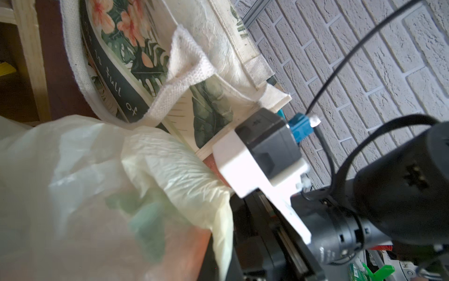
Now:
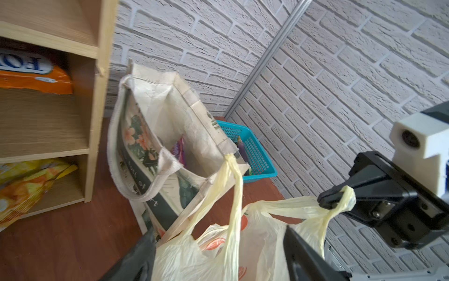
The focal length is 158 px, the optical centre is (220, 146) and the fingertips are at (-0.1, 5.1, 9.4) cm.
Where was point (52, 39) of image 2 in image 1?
out of view
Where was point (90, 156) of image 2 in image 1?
[23, 31]
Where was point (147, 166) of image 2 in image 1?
[139, 78]
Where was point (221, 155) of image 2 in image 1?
[248, 81]
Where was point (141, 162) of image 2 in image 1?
[128, 69]
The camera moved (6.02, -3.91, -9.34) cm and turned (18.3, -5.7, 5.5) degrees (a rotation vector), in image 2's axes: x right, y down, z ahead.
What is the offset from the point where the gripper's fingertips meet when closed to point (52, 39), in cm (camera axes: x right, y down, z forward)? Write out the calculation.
In image 1: out of view, so can't triangulate
Estimated depth ≈ 13.5 cm
Right of the camera ≈ -14.4 cm
Down from the camera ≈ -8.6 cm
From the fingertips = (right, down, depth) - fingertips = (-14.4, -8.6, 13.5) - (-0.1, 5.1, 9.4) = (-14.3, -13.7, 4.1) cm
Between the fingers? no
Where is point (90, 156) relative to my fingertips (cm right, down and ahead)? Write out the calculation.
In image 1: (23, 31)
Lens distortion: small, but non-square pixels can throw off triangulation
Estimated depth ≈ 25.5 cm
Right of the camera ≈ -21.1 cm
Down from the camera ≈ 1.4 cm
From the fingertips = (right, down, depth) - fingertips = (-21.1, 1.4, 25.5) - (-0.1, 5.1, 9.4) = (-21.0, -3.7, 16.1) cm
Between the fingers? no
